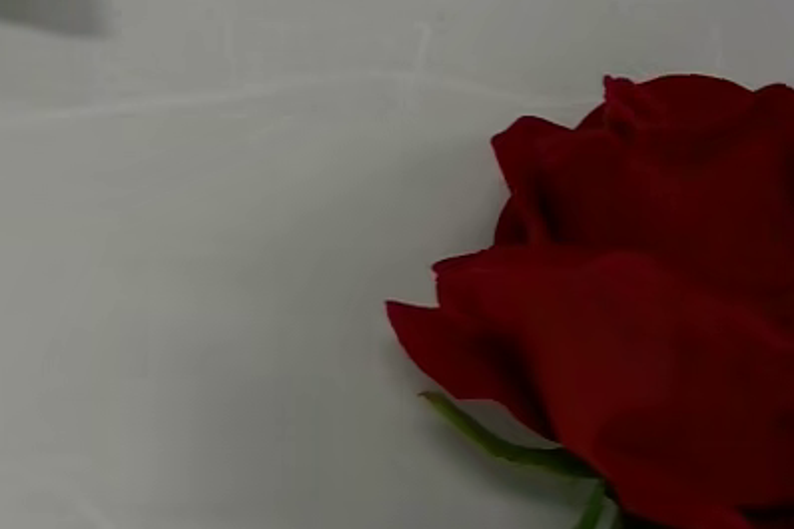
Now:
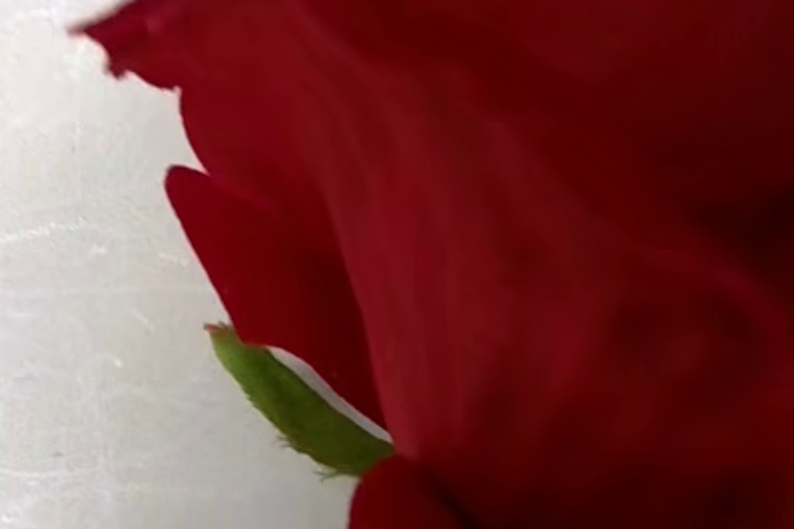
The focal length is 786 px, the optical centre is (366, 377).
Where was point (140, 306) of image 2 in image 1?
[279, 310]
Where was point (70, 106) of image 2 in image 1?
[253, 176]
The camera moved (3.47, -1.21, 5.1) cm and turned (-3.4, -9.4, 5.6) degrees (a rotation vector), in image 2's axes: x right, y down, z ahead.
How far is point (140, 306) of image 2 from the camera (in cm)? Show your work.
In image 1: (279, 310)
Lens distortion: small
With the camera's turn undone = (279, 310) rotated by (3.4, 9.4, -5.6) degrees = (400, 266)
Parallax in x = 400 - 140 = 260 px
Pixels from centre = 400 - 366 = 34 px
Depth = (focal length * move right - pixels from centre * move ahead) / parallax = (786 * 3.47 - 34 * 5.1) / 260 = (2727.42 - 173.4) / 260 = 2554.02 / 260 = 9.8 cm
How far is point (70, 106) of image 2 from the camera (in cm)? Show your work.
In image 1: (253, 176)
Lens distortion: small
With the camera's turn undone = (253, 176) rotated by (3.4, 9.4, -5.6) degrees = (360, 134)
Parallax in x = 360 - 70 = 290 px
Pixels from centre = 360 - 366 = -6 px
Depth = (focal length * move right - pixels from centre * move ahead) / parallax = (786 * 3.47 - (-6) * 5.1) / 290 = (2727.42 - (-30.6)) / 290 = 2758.02 / 290 = 9.5 cm
